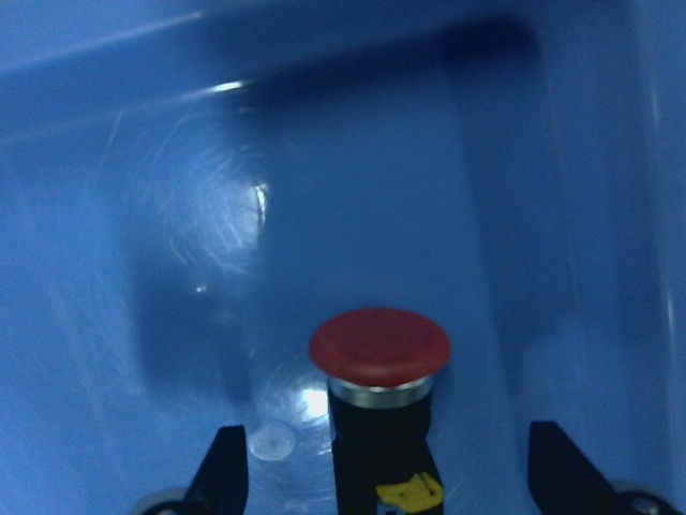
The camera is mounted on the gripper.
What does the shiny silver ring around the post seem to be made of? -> The ring seems to be made of metal.
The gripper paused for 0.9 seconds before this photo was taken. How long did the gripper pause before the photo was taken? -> The gripper paused for 0.9 seconds.
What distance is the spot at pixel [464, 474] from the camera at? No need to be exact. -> About 0.20 meters from the camera.
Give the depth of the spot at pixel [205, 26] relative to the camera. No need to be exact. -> Roughly 0.14 meters from the viewpoint.
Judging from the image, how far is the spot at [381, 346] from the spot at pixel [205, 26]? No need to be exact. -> Just about 0.10 meters.
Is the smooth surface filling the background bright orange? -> No, the background surface is blue, not orange.
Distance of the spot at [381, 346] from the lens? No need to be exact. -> Looks like 0.15 meters.
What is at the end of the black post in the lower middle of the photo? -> A rounded red cap is on the end of the black post.
